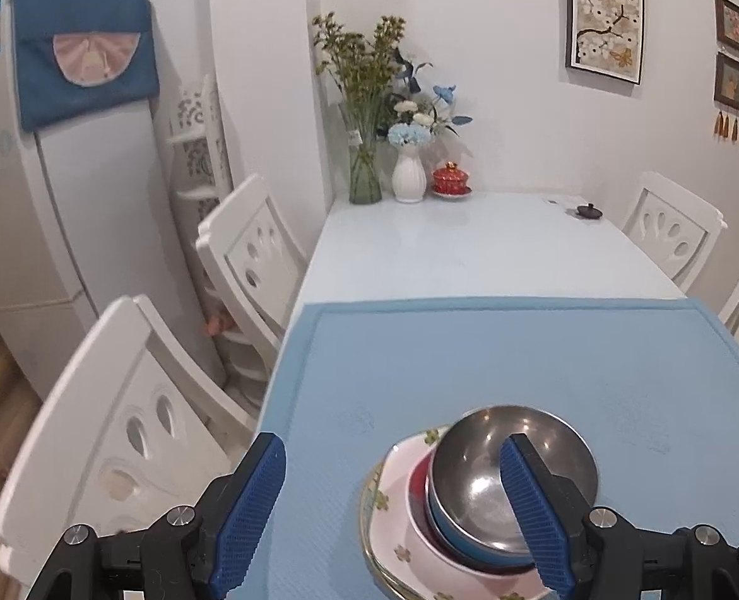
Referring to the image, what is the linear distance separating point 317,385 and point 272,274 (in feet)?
1.180

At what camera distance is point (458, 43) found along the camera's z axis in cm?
87.7

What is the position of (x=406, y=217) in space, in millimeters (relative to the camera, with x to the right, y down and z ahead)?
(90, -203, 944)

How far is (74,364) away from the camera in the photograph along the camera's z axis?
0.292 metres

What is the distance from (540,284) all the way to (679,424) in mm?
356

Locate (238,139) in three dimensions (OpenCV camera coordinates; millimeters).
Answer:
(-328, -405, 876)

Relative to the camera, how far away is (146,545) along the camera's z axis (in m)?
0.060

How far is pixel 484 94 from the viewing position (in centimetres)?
95.7

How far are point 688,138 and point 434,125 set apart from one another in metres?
0.919

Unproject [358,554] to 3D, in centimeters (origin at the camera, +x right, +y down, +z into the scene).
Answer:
(-1.2, 21.9, 28.5)

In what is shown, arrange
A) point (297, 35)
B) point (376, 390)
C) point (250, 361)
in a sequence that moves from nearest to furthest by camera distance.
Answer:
point (376, 390) < point (297, 35) < point (250, 361)

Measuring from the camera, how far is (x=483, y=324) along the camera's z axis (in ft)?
1.782

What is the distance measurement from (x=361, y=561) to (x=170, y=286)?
1.121 m

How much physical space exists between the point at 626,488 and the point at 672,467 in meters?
0.075

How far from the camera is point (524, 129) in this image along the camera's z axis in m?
1.001

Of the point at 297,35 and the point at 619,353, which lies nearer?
the point at 619,353

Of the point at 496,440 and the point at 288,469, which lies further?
the point at 288,469

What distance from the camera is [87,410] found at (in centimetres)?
28.8

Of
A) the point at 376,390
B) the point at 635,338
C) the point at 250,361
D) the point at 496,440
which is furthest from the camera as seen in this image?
the point at 250,361

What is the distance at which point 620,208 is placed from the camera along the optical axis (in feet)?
3.587

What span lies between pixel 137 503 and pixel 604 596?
413 millimetres

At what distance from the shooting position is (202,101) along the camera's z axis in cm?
79.1

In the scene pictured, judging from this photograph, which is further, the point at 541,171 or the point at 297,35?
the point at 541,171
